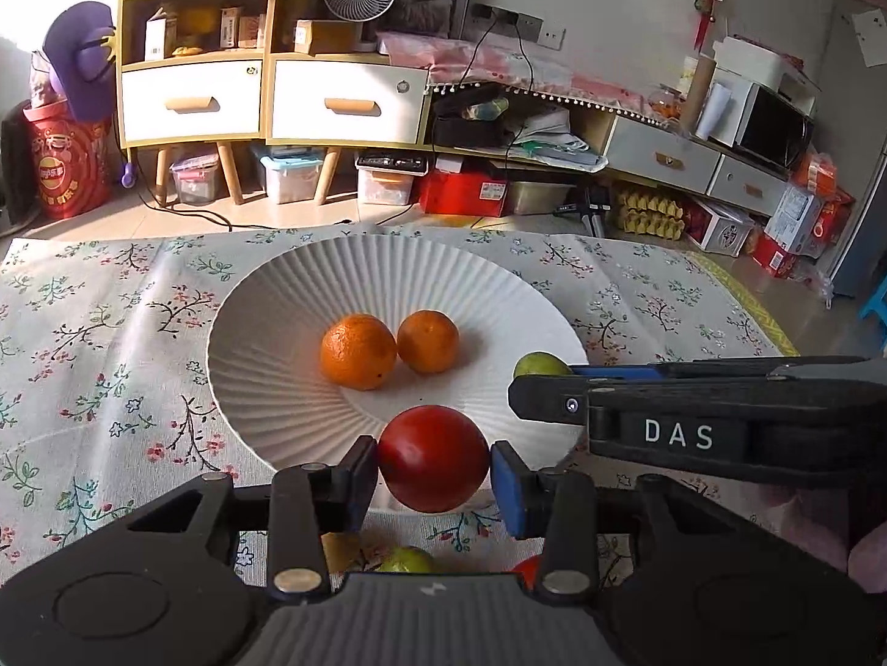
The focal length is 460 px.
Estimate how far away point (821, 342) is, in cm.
117.2
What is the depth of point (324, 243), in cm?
28.9
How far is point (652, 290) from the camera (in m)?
0.404
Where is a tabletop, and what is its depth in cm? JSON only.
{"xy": [80, 354], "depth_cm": 22.8}
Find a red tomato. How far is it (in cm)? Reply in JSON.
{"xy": [433, 458], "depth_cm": 13.5}
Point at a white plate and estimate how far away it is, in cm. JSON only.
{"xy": [264, 317], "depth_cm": 24.3}
